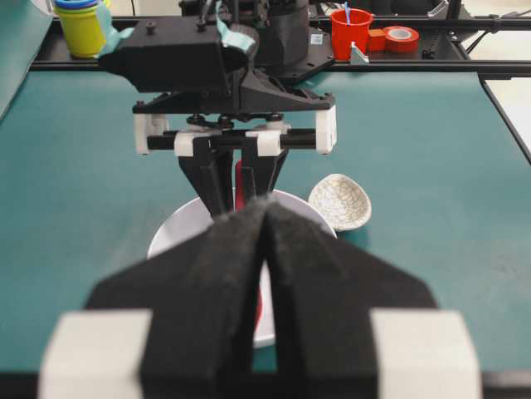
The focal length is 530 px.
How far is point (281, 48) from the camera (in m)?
0.785
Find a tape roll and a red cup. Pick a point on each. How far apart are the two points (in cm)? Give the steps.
Tape roll: at (402, 37), depth ≈ 86.7 cm
Red cup: at (353, 32), depth ≈ 82.3 cm
Offset in the image plane ≈ 9.0 cm
Depth offset = 86.7 - 82.3 = 4.4 cm
Distance = √(offset in the image plane² + depth offset²) = √(9.0² + 4.4²) = 10.0 cm
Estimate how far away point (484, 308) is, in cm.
46.7
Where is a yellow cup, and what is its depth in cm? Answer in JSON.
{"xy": [81, 25], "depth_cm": 81.3}
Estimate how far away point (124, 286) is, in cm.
6.5
